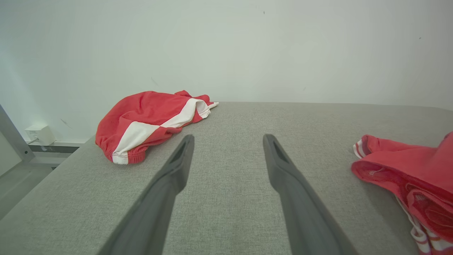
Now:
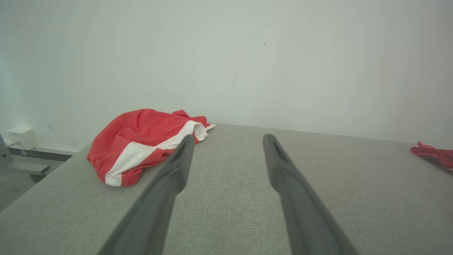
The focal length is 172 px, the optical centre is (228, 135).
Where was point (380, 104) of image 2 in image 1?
[394, 67]
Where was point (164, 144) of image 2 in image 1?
[167, 123]
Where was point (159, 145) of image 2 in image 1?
[162, 124]
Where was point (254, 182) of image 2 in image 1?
[259, 152]
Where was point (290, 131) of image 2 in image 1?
[296, 102]
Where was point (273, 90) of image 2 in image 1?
[277, 62]
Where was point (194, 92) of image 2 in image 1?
[195, 73]
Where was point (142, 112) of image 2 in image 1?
[144, 94]
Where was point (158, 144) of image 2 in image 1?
[161, 123]
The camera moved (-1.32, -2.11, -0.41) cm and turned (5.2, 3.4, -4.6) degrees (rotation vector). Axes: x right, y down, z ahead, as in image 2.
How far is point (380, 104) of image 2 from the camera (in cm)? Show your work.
Match in image 1: (394, 67)
Lens distortion: too large to triangulate
Depth ~ 66.6 cm
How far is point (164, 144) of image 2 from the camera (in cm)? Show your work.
Match in image 1: (167, 123)
Lens distortion: small
Without the rotation = (167, 123) rotated by (-5.2, -3.4, 4.6) degrees = (156, 133)
Parallax in y = 133 - 144 = -11 px
Pixels from centre = 133 - 135 = -2 px
Depth = (focal length * move down - pixels from centre * move ahead) / parallax = (172 * (-2.11) - (-2) * (-0.41)) / (-11) = (-362.92 - 0.82) / (-11) = -363.74 / (-11) = 33.1 cm
